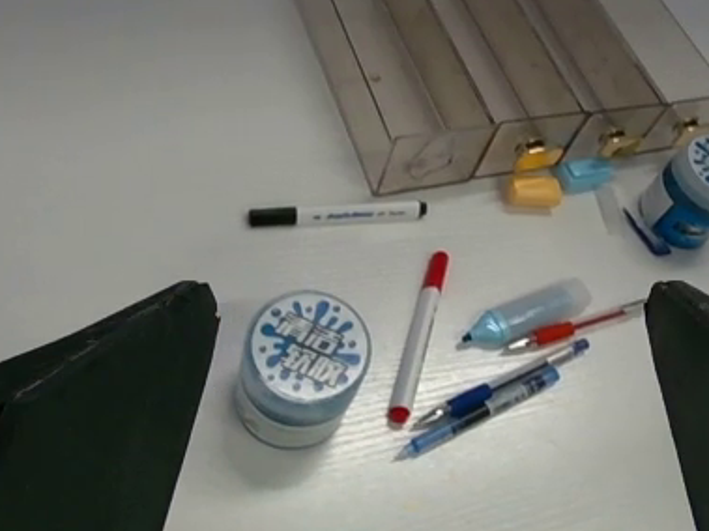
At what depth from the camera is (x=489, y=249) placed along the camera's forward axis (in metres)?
0.513

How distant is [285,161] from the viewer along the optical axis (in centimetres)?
51.8

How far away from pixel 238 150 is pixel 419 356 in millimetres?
191

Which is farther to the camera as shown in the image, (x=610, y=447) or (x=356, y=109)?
(x=356, y=109)

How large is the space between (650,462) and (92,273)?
0.359 meters

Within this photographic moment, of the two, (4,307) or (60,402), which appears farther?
(4,307)

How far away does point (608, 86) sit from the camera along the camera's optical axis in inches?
23.98

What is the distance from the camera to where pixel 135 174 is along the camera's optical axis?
48.9 cm

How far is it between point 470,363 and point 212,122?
0.244 metres

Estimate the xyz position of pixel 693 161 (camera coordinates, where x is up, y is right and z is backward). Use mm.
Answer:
(75, 246, -501)

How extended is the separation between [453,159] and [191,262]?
186 mm

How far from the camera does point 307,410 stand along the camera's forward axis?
1.206 ft

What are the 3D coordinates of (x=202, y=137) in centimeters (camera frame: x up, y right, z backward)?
(8.8, -10.2, -51.4)

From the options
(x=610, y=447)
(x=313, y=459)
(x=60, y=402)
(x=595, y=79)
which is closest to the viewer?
(x=60, y=402)

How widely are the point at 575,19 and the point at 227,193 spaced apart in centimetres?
35.9

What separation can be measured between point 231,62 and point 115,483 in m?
0.478

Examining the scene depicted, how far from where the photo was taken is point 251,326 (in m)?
0.377

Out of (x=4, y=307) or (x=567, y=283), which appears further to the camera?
(x=567, y=283)

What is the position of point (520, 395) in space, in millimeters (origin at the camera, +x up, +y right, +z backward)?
(-81, 104, -453)

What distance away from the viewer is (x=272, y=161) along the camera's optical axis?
0.516m

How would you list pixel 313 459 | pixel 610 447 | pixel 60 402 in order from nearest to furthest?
pixel 60 402 < pixel 313 459 < pixel 610 447

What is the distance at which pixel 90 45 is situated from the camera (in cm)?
53.7

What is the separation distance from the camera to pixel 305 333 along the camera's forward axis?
0.379 m
